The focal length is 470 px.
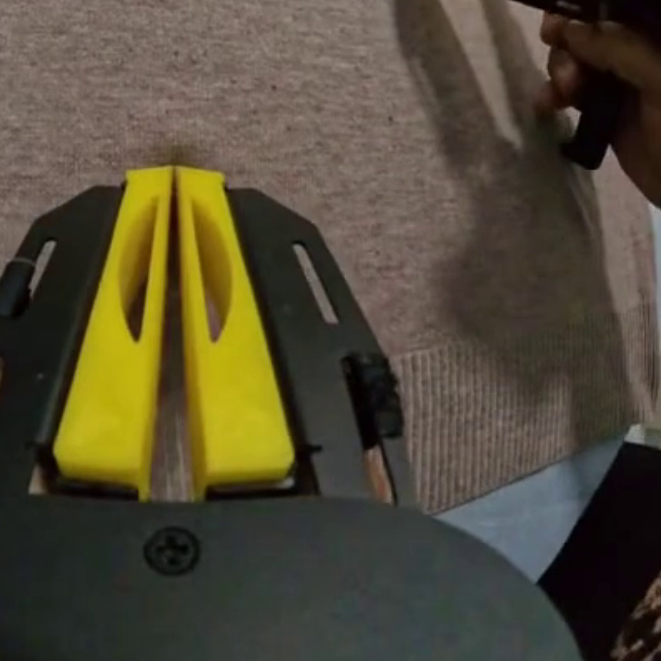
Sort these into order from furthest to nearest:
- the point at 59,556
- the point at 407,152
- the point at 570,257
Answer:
1. the point at 570,257
2. the point at 407,152
3. the point at 59,556

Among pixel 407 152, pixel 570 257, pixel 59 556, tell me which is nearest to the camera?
pixel 59 556

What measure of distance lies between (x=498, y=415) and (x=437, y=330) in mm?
66

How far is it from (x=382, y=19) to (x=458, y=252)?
126mm

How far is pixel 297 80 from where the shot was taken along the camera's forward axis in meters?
0.19

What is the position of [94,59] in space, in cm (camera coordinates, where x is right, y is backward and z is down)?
(-8.9, -14.5, -10.4)

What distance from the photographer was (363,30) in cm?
20.8

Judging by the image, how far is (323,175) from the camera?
0.20m

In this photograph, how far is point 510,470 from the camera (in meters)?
0.27

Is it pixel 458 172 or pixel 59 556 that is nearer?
pixel 59 556

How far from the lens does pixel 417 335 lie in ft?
0.74

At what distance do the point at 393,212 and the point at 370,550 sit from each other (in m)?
0.18

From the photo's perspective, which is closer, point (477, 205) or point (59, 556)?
point (59, 556)

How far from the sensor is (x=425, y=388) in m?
0.23

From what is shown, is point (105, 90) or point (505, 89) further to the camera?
point (505, 89)

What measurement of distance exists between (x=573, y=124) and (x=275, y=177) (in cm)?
23.7

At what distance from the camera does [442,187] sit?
231 millimetres

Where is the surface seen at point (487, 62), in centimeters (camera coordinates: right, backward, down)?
(10.4, -25.3, -14.9)

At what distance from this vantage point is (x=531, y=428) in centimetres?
27.2

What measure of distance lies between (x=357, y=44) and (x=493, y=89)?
98mm

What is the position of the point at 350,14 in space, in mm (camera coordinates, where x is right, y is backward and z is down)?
(19, -204, -154)

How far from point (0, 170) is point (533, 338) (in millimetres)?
277

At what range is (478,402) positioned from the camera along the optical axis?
247 millimetres
